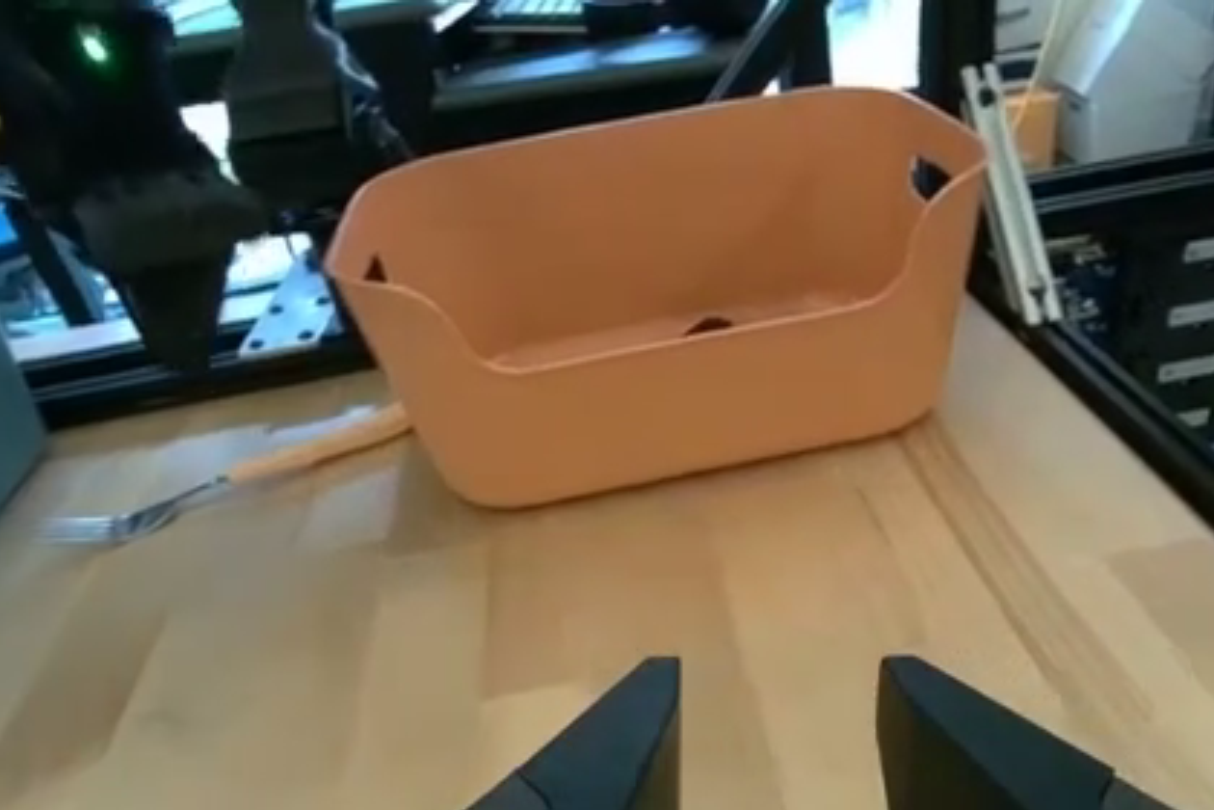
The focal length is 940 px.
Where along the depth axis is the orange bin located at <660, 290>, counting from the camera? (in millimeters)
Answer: 535mm
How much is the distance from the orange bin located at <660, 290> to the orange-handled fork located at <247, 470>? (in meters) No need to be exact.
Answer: 0.24m
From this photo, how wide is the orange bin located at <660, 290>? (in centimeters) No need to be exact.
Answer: 25cm
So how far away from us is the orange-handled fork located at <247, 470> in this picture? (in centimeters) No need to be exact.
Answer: 48cm
